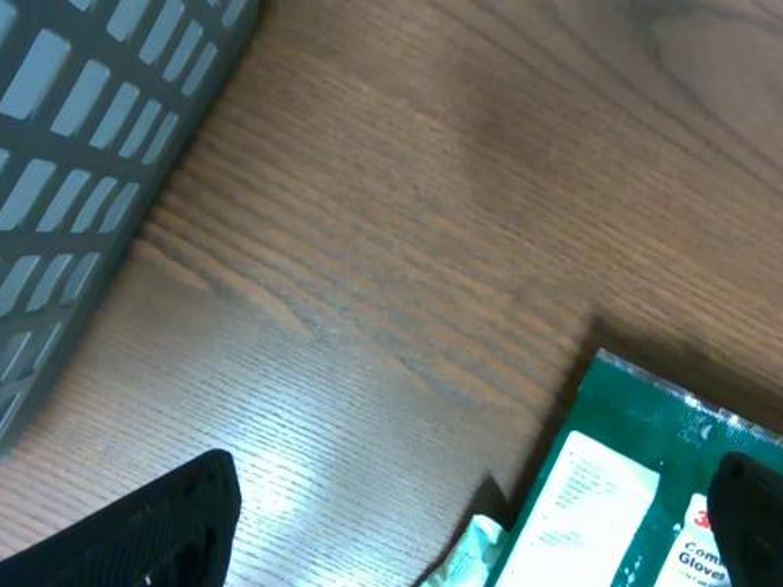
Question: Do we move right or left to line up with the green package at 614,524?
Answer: right

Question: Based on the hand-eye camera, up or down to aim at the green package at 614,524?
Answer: down

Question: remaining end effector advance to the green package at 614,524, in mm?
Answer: about 125 mm

